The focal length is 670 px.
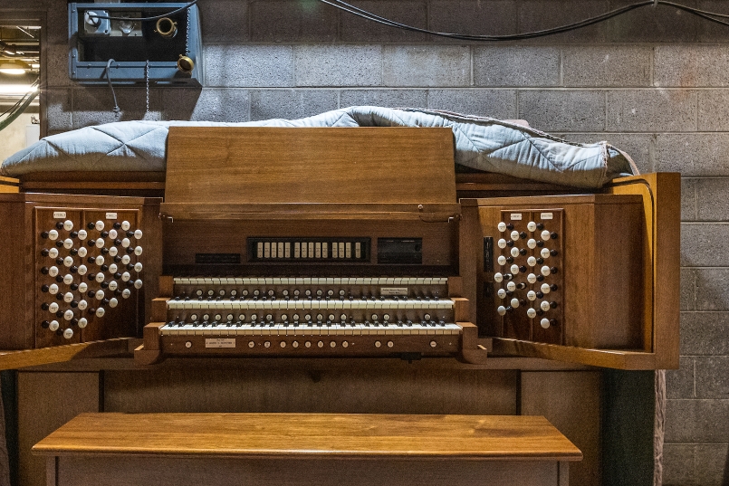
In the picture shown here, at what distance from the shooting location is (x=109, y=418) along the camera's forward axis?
2.00 m

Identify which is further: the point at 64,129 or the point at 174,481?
the point at 64,129

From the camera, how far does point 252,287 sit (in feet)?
7.40

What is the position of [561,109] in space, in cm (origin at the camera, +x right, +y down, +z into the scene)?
(97, -66, 348)

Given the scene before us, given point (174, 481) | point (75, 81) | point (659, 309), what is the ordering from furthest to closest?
point (75, 81)
point (659, 309)
point (174, 481)

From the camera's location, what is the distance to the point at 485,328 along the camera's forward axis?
2.37 metres

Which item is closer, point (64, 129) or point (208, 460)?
point (208, 460)

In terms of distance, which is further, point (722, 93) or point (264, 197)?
point (722, 93)

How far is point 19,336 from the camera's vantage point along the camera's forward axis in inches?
78.5

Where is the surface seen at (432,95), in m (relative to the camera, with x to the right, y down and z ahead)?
(0.33, -0.73, 3.45)

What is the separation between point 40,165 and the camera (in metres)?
2.25

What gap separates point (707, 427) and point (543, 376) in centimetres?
163

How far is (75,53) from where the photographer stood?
3.18 m

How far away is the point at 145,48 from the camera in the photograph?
3213 millimetres

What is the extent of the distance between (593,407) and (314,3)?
7.55 ft

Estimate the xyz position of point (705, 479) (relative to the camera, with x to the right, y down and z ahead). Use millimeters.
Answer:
(1714, 1200, 3471)

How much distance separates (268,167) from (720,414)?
266cm

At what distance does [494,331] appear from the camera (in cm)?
235

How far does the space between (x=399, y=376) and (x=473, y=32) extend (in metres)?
1.94

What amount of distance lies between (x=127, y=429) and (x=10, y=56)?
9.26 metres

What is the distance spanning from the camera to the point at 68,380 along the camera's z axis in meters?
2.24

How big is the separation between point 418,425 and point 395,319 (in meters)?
0.36

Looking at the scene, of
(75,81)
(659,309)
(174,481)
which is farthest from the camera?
(75,81)
